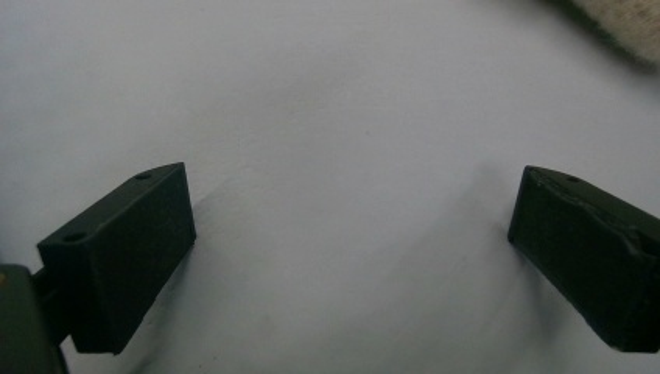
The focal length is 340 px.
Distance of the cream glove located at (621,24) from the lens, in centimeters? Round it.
13 centimeters
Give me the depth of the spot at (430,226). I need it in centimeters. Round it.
10 centimeters
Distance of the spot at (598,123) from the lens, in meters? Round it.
0.12 meters
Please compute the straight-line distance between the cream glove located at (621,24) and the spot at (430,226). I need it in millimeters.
118 millimeters
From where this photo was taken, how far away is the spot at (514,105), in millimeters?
122 millimeters
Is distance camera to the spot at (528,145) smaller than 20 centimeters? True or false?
true
